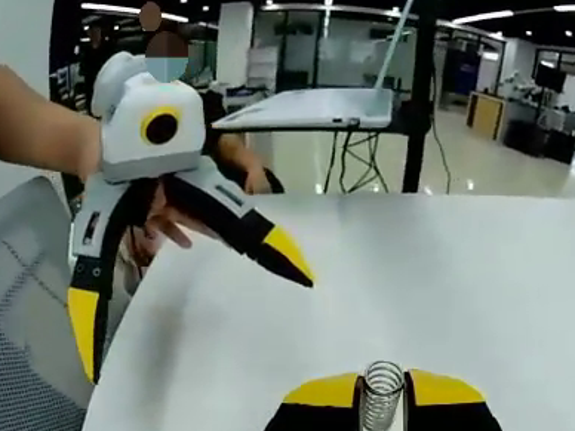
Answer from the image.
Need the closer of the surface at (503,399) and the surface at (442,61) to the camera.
surface at (503,399)

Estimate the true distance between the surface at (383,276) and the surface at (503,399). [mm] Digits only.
191

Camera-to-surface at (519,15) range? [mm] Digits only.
3637

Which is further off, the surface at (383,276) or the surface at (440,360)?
surface at (383,276)

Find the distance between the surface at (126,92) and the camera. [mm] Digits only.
172

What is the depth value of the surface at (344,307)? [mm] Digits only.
300

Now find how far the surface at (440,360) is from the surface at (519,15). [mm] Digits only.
6352

